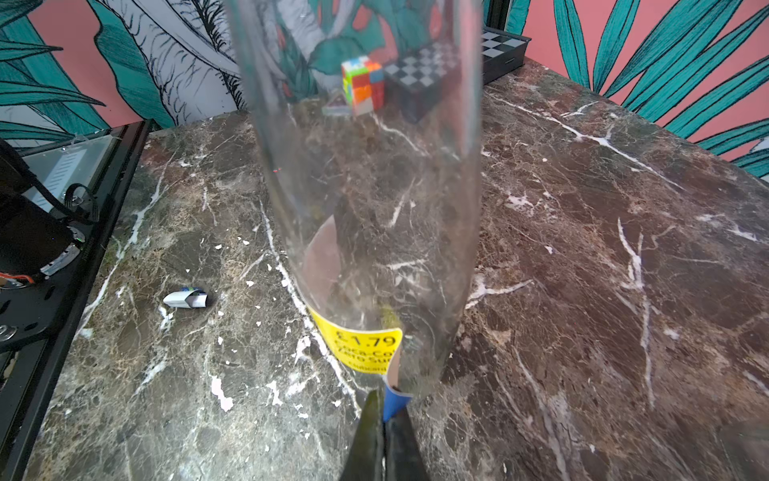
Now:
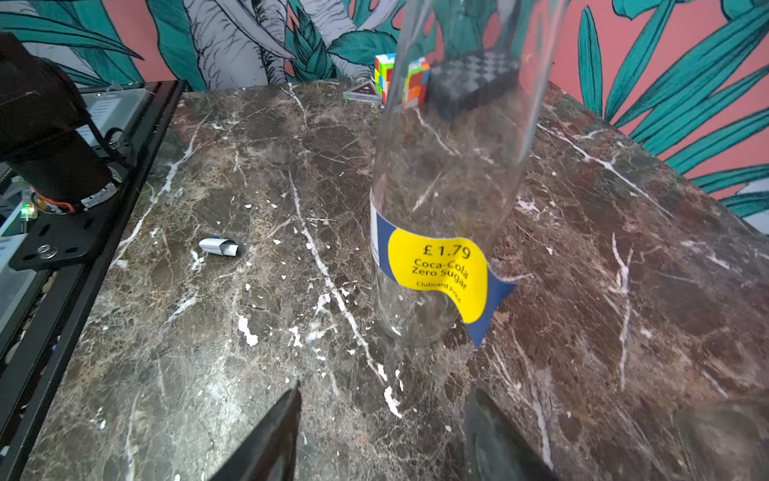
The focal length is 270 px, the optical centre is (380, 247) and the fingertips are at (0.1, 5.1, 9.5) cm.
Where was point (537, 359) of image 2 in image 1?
[548, 383]
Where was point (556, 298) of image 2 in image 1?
[562, 305]
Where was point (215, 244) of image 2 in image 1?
[181, 299]
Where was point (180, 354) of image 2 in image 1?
[148, 432]
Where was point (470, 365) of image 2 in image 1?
[471, 401]
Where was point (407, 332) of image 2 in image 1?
[397, 371]
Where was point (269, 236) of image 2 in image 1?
[242, 278]
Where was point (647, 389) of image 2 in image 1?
[681, 404]
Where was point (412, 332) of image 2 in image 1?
[403, 370]
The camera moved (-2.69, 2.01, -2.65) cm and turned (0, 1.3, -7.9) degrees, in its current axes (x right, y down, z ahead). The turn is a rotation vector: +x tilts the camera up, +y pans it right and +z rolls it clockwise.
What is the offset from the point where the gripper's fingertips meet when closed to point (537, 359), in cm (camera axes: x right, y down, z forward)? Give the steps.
Same point in image 1: (548, 383)
Lens distortion: small
With the camera's turn undone = (548, 383) rotated by (0, -1.3, 7.9) degrees = (520, 402)
Parallax in y = 402 - 359 = 43 px
Pixels from centre = 402 - 247 = 155 px
Depth = (focal length * move down - pixels from centre * move ahead) / parallax = (270 * 2.01 - 155 * (-2.65)) / 43 = (542.7 - (-410.75)) / 43 = 953.45 / 43 = 22.2 cm
Right of the camera ≈ 12.9 cm
Down from the camera ≈ 8.6 cm
Offset = (right, down, depth) - fingertips = (12.9, 8.6, 22.2) - (0.1, 5.1, 9.5) = (12.8, 3.5, 12.7) cm
If I closed now, would that point be between the fingertips? no
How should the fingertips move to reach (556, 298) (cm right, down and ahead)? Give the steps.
Same point in image 1: (562, 305)
Lens distortion: small
With the camera's turn undone = (562, 305) rotated by (0, -1.3, 7.9) degrees = (544, 328)
Parallax in y = 328 - 298 = 30 px
Pixels from centre = 328 - 247 = 81 px
Depth = (focal length * move down - pixels from centre * move ahead) / parallax = (270 * 2.01 - 81 * (-2.65)) / 30 = (542.7 - (-214.65)) / 30 = 757.35 / 30 = 25.2 cm
Right of the camera ≈ 16.4 cm
Down from the camera ≈ 4.5 cm
Offset = (right, down, depth) - fingertips = (16.4, 4.5, 25.2) - (0.1, 5.1, 9.5) = (16.3, -0.6, 15.7) cm
If I closed now, would that point be between the fingertips? no
